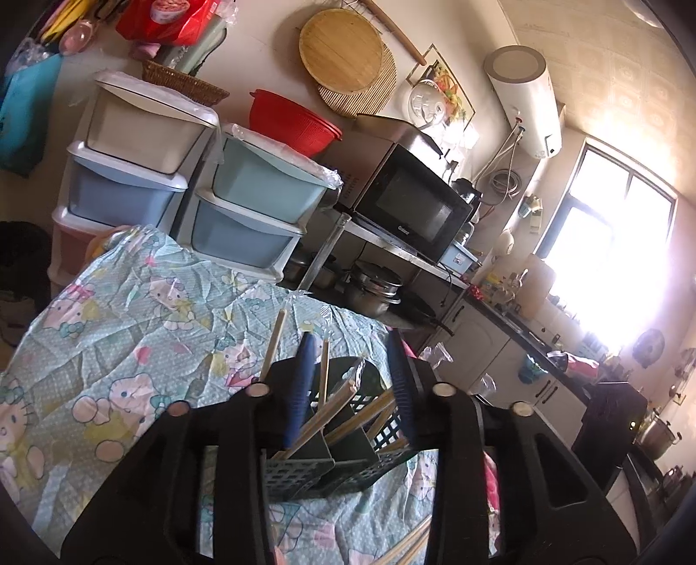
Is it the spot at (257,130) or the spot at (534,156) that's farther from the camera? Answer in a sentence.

The spot at (534,156), it's more distant.

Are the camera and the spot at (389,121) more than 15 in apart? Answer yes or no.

Yes.

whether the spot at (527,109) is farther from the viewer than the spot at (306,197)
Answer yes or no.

Yes.

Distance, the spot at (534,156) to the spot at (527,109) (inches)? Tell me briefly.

approx 22 in

